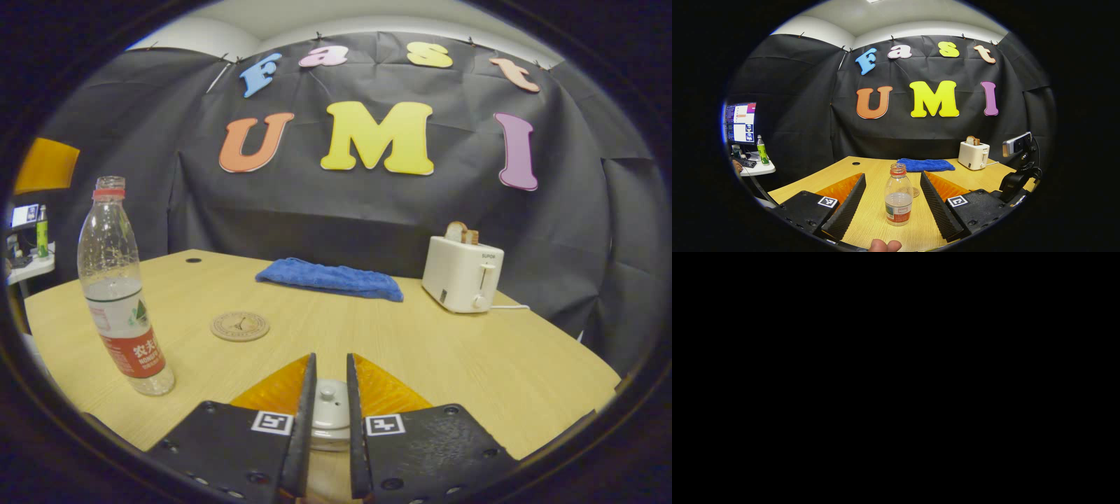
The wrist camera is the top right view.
Tell me the distance from the camera to pixel column 967, row 113. In meters, please.
0.598 meters
Tell me the distance from the camera to pixel column 970, row 147. In meters, please.
0.463 meters
Tell me the distance from the camera to pixel column 868, row 49. In meters, please.
0.806 meters
Tell me the distance from the camera to pixel column 827, row 54. In meters, please.
0.716 meters
Tell me the distance from the camera to pixel column 954, row 176. In meters, please.
0.408 meters
Tell me the distance from the camera to pixel column 806, row 160. In meters, please.
0.623 meters
Can you tell how far pixel column 926, row 59 is from the camera, in meters?
0.651 meters
How far is pixel column 806, row 160 from pixel column 970, row 147, in meters?
1.083 meters
